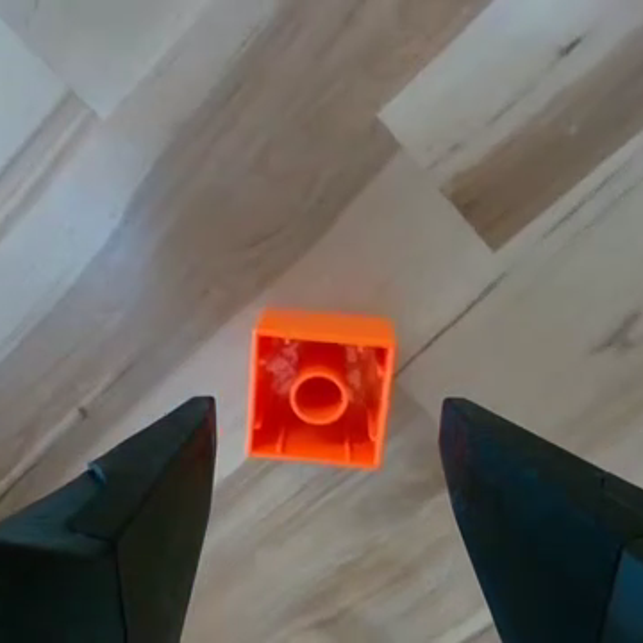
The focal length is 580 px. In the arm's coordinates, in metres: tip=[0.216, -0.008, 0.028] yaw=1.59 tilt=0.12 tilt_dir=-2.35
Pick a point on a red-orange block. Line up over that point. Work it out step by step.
Red-orange block: at (322, 365)
Going straight down, the gripper lands at: (337, 379)
Gap right in the image ≈ -0.003 m
Gap up in the image ≈ 0.003 m
Image right, in the arm's axes = (cos(yaw), sin(yaw)) = (cos(1.59), sin(1.59)) = (-0.019, 1.000)
Image up, in the arm's axes = (-sin(yaw), cos(yaw)) = (-1.000, -0.019)
Move = gap right × image right + gap up × image up = -0.003 × (-0.019, 1.000) + 0.003 × (-1.000, -0.019) = (-0.003, -0.003) m
Goal = tip + move = (0.216, -0.008) + (-0.003, -0.003) = (0.213, -0.011) m
Length of the move = √((-0.003)² + (-0.003)²) = 0.004 m
Lined up before moving (within 0.02 m)? 0.004 < 0.02, so yes
